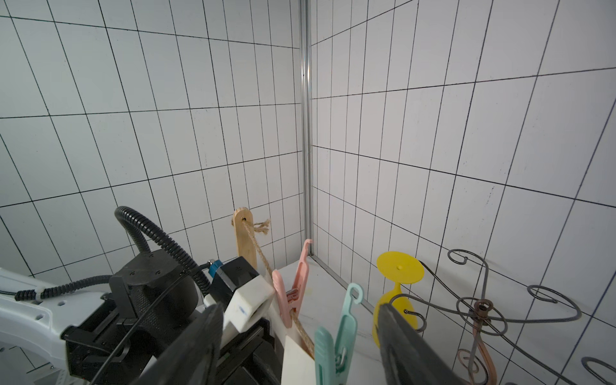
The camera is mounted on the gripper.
To be in line with the teal clothespin at (x=332, y=357), the fingertips should slide 2.1 cm to the right.
To be in line with the pink clothespin at (x=285, y=305), the fingertips should slide 1.3 cm to the left.
The fingertips would draw even with the pink clothespin at (x=285, y=305) after a forward move of 6.7 cm.
The teal clothespin at (x=332, y=357) appears at a camera distance of 14.2 cm.
